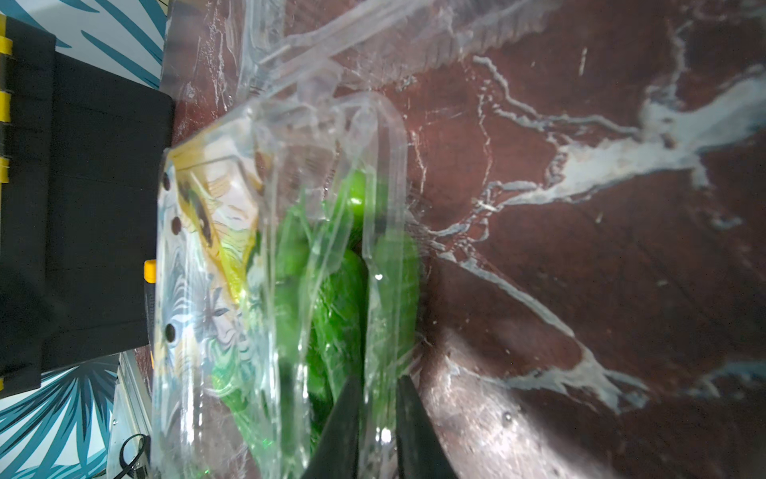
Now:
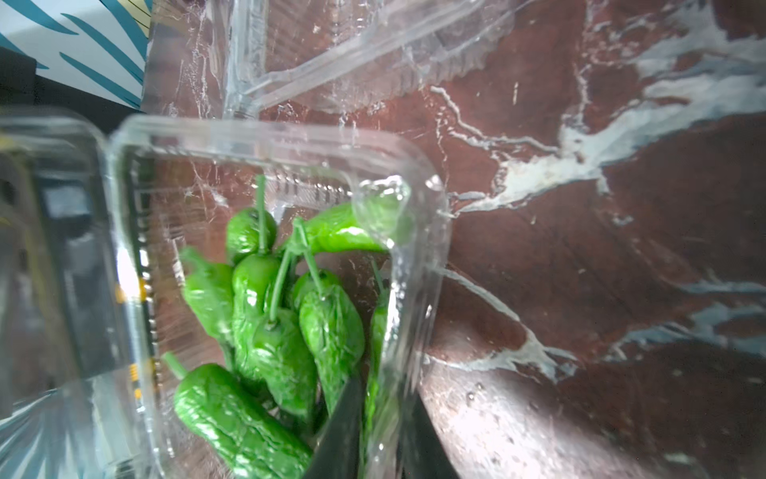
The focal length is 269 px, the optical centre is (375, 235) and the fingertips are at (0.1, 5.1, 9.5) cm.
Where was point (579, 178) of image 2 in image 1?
[666, 167]
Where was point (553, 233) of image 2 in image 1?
[626, 235]
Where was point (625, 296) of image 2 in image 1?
[724, 319]
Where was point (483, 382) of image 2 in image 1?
[523, 403]
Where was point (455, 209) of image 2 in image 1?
[497, 201]
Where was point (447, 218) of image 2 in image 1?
[487, 211]
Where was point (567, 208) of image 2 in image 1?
[647, 204]
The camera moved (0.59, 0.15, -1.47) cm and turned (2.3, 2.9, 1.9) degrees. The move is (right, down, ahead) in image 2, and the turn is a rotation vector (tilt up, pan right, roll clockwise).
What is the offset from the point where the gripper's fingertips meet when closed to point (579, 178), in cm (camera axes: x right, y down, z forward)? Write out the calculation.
Match in image 1: (666, 167)
Lens distortion: small
With the camera's turn undone = (666, 167) rotated by (-2.3, -2.9, -1.9) degrees = (633, 173)
Disparity in x = 633 − 579 = 54 px
Pixels from centre = 633 − 375 = 258 px
Depth = (focal length × move right − pixels from centre × move ahead) ÷ disparity = (269 × 0.59 − 258 × (-1.47)) ÷ 54 = (158.71 − (-379.26)) ÷ 54 = 537.97 ÷ 54 = 10.0 cm
Right of the camera = (x − centre x) × depth ÷ focal length = (579 − 375) × 10.0 ÷ 269 = 7.6 cm
Down from the camera = (y − centre y) × depth ÷ focal length = (178 − 235) × 10.0 ÷ 269 = -2.1 cm
Offset = (right, down, depth) − fingertips = (7.6, -2.1, 10.0) − (0.1, 5.1, 9.5) = (7.5, -7.2, 0.5) cm
Between the fingers? no
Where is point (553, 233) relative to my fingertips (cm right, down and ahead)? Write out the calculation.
Match in image 1: (626, 235)
Lens distortion: small
With the camera's turn undone = (626, 235) rotated by (-2.3, -2.9, -1.9) degrees = (602, 238)
Disparity in x = 602 − 553 = 49 px
Pixels from centre = 602 − 375 = 227 px
Depth = (focal length × move right − pixels from centre × move ahead) ÷ disparity = (269 × 0.59 − 227 × (-1.47)) ÷ 49 = (158.71 − (-333.69)) ÷ 49 = 492.4 ÷ 49 = 10.0 cm
Right of the camera = (x − centre x) × depth ÷ focal length = (553 − 375) × 10.0 ÷ 269 = 6.6 cm
Down from the camera = (y − centre y) × depth ÷ focal length = (233 − 235) × 10.0 ÷ 269 = -0.1 cm
Offset = (right, down, depth) − fingertips = (6.6, -0.1, 10.0) − (0.1, 5.1, 9.5) = (6.5, -5.2, 0.5) cm
Between the fingers? no
